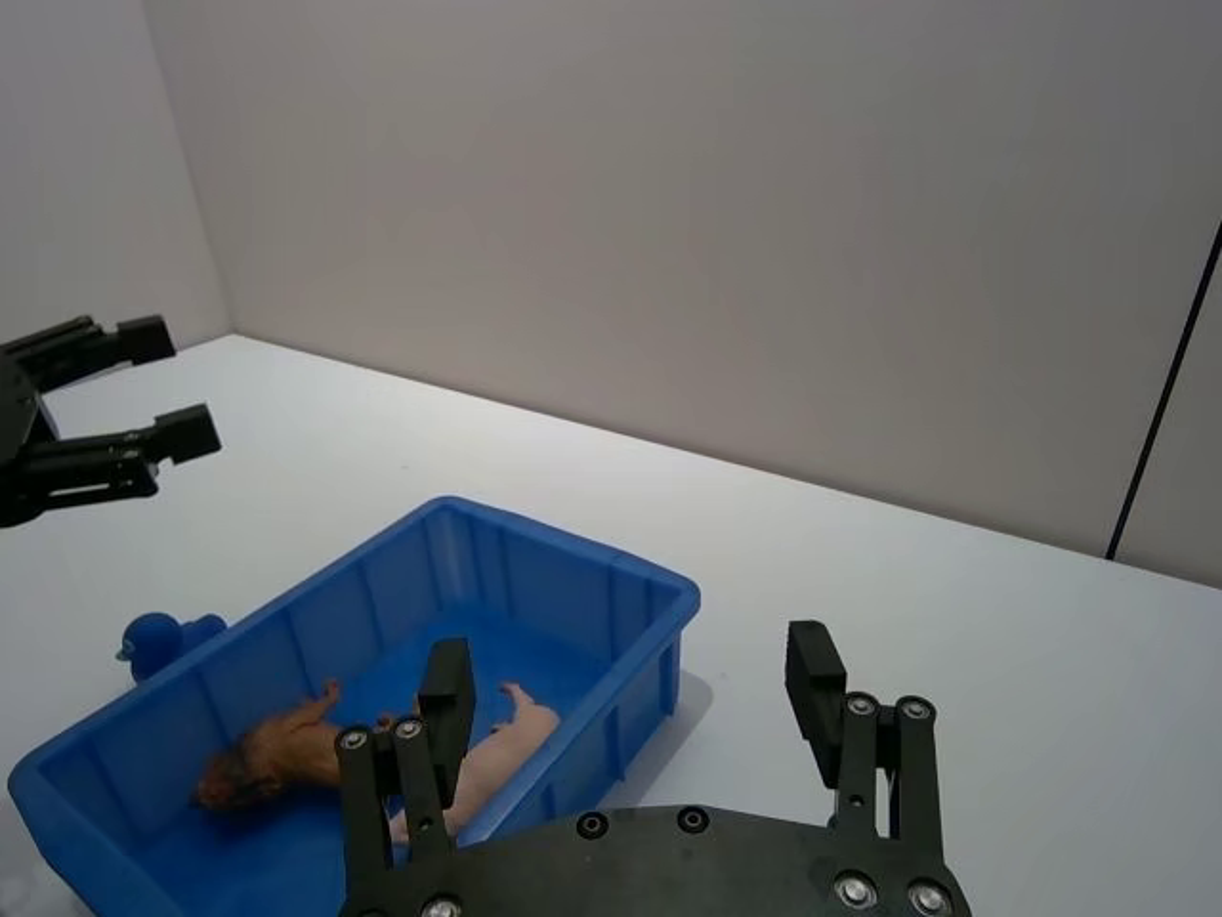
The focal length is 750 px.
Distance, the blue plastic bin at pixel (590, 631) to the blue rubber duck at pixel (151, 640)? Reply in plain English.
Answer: Around 232 millimeters.
